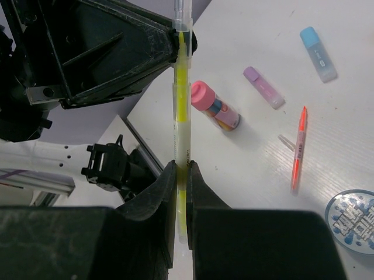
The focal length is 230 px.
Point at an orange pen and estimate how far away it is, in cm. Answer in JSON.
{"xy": [298, 149], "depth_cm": 35.5}
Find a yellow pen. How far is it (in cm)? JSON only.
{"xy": [182, 99], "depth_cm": 12.0}
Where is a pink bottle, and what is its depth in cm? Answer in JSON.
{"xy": [215, 106], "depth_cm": 39.3}
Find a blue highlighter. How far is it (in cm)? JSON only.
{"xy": [318, 45], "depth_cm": 39.2}
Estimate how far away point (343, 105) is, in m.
0.34
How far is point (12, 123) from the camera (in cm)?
23.2
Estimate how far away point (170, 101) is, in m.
0.61
